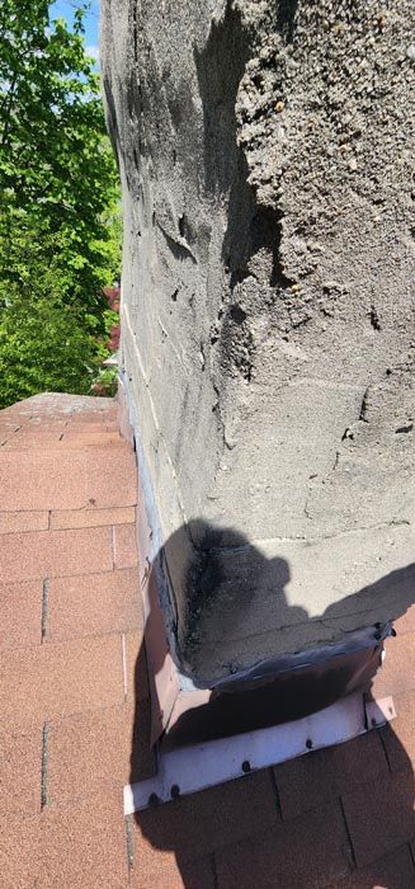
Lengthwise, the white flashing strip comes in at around 0.59 metres.
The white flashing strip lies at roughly 1.21 metres from the camera.
